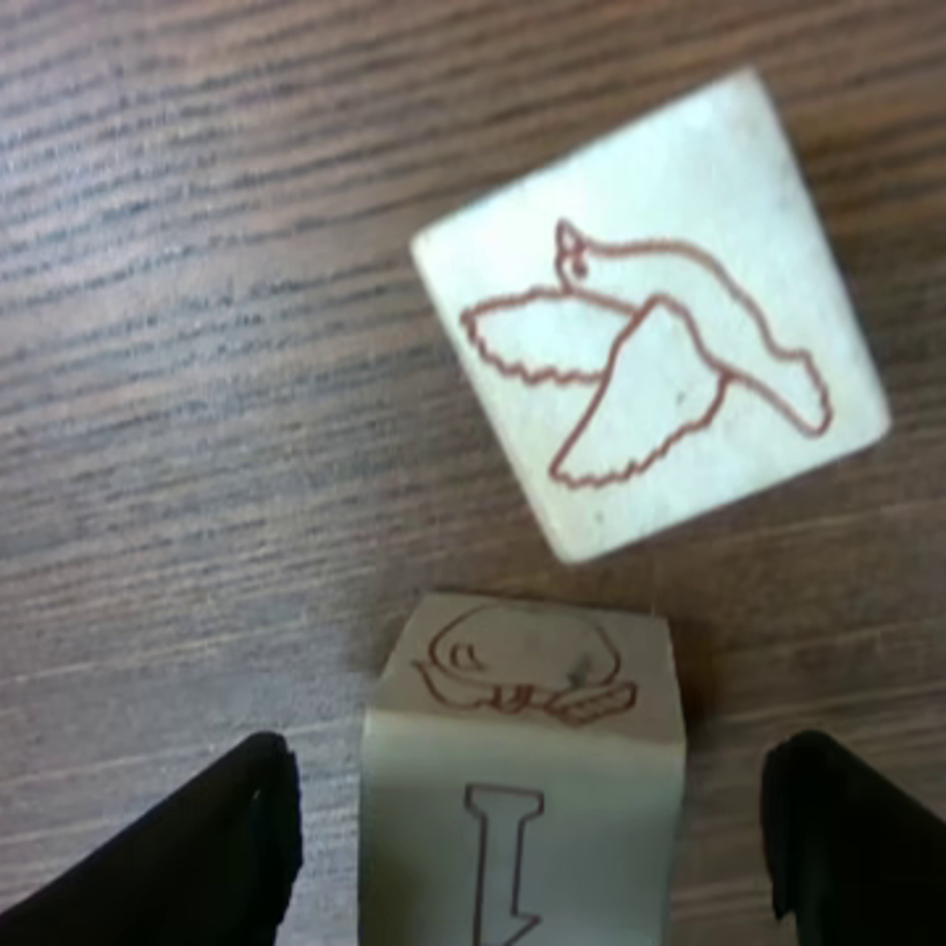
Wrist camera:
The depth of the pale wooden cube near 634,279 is 7 cm.
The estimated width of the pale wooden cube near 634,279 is 3 cm.
